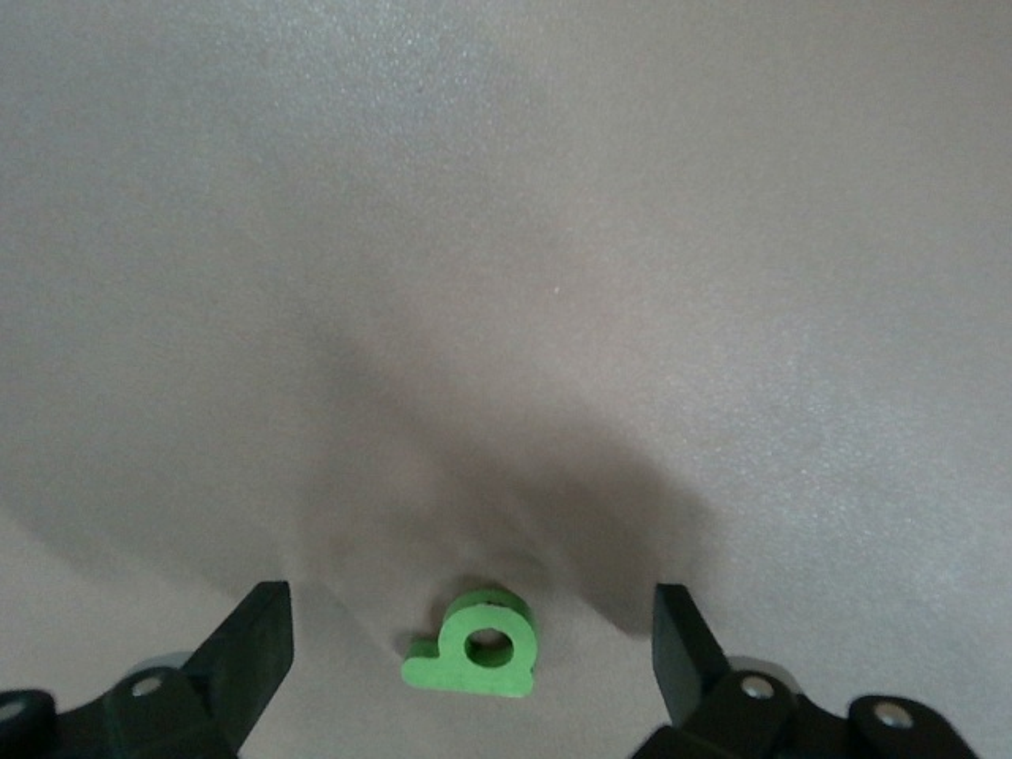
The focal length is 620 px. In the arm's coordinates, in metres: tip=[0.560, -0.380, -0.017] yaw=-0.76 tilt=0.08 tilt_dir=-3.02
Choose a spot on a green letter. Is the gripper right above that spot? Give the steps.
Green letter: at (478, 647)
Where the gripper would land: (472, 618)
Gap right in the image ≈ 0.003 m
Gap up in the image ≈ 0.000 m
Image right, in the arm's axes = (cos(yaw), sin(yaw)) = (cos(-0.76), sin(-0.76)) = (0.725, -0.689)
Image up, in the arm's axes = (-sin(yaw), cos(yaw)) = (0.689, 0.725)
Move = gap right * image right + gap up * image up = 0.003 * (0.725, -0.689) + 0.000 * (0.689, 0.725) = (0.002, -0.002) m
New position = tip + move = (0.560, -0.380) + (0.002, -0.002) = (0.562, -0.382) m
Distance to move = sqrt(0.002^2 + (-0.002)^2) = 0.003 m
Lined up (within 0.02 m)? 0.003 < 0.02, so yes
